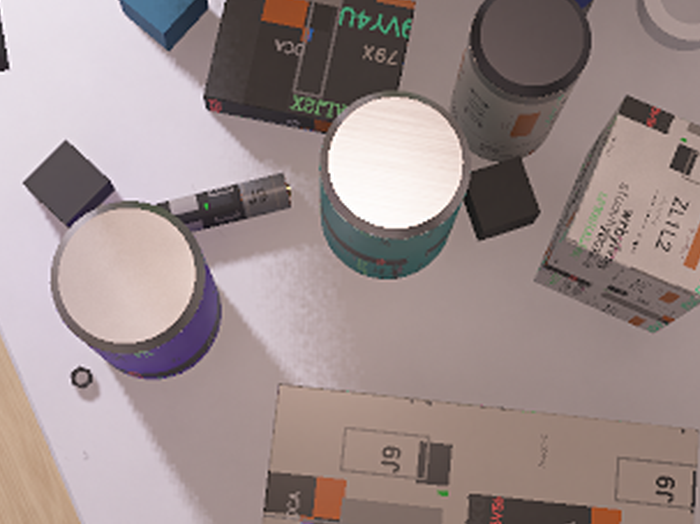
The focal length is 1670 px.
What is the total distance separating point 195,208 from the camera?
0.823m

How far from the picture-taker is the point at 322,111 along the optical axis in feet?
2.697

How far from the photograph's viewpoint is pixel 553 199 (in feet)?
2.771

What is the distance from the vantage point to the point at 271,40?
2.716 feet

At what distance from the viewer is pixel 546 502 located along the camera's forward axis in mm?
747

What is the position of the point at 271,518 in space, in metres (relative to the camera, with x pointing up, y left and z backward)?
(-0.112, 0.034, -0.744)

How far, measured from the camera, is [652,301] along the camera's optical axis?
0.764 metres

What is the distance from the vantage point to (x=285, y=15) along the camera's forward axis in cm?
83.0

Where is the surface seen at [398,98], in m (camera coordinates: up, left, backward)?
(0.071, -0.021, -0.726)

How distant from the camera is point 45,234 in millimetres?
838

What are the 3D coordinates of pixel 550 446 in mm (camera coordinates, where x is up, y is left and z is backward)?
(-82, -89, -751)

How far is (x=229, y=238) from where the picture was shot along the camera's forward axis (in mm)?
839
